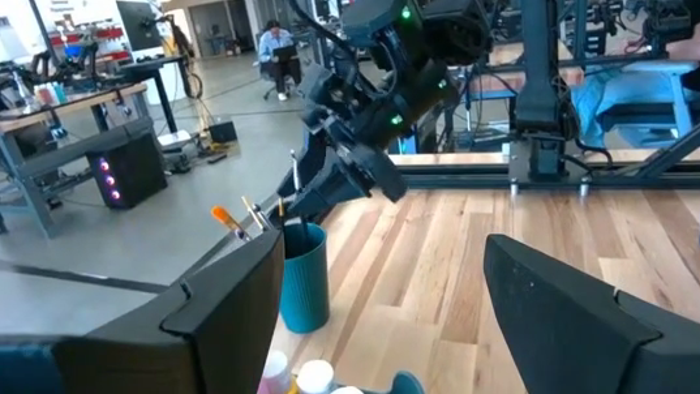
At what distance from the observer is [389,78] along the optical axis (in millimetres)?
397

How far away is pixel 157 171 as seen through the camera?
3448 millimetres

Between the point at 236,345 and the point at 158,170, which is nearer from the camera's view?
the point at 236,345

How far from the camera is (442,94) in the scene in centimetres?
41.9

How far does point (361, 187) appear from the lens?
1.294 ft

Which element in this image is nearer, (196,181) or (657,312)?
(657,312)

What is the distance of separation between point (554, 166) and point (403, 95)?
420 mm

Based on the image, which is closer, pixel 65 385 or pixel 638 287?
pixel 65 385

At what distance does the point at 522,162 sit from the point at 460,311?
0.39m

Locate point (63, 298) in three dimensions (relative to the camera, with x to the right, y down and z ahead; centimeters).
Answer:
(-151.7, 53.4, 222.7)

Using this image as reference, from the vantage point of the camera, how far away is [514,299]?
91 mm

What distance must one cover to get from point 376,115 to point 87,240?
305.4cm

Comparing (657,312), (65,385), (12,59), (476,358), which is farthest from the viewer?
(12,59)

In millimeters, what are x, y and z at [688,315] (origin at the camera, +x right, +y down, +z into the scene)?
(343, 119, 427)

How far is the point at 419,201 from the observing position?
0.75 meters

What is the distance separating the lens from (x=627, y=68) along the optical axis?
1709 mm

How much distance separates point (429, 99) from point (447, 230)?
0.938 ft

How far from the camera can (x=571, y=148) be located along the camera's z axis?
799 mm

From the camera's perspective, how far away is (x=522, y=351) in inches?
3.52

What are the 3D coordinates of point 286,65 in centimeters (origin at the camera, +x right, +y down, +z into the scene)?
(-77.9, -160.0, 511.5)

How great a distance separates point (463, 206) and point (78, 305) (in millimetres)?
2190

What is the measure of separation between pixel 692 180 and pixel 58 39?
4.03m

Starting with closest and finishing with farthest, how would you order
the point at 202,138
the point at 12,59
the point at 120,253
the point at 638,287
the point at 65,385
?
the point at 65,385, the point at 638,287, the point at 120,253, the point at 12,59, the point at 202,138
